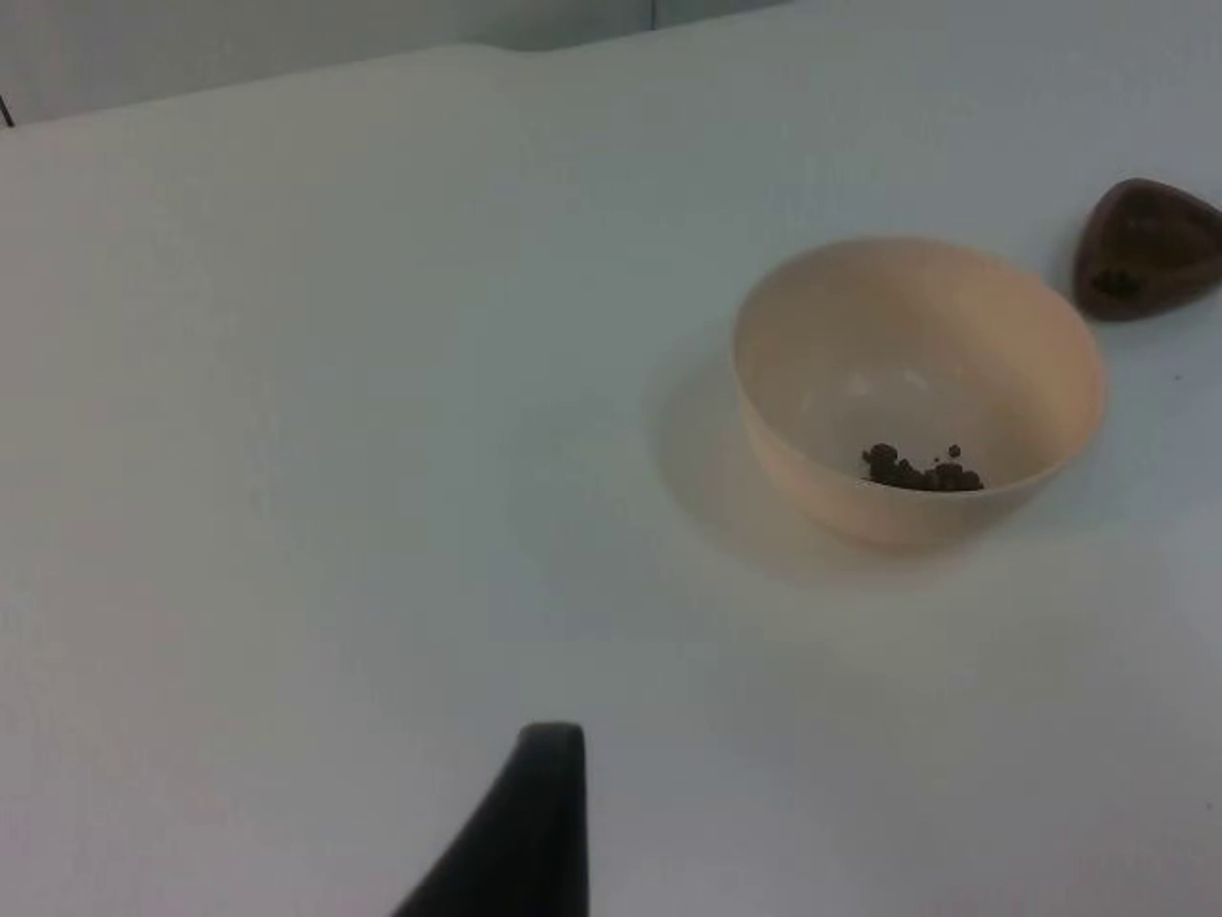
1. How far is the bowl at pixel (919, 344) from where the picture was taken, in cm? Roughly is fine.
52 centimeters
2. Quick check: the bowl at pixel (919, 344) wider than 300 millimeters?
Nope
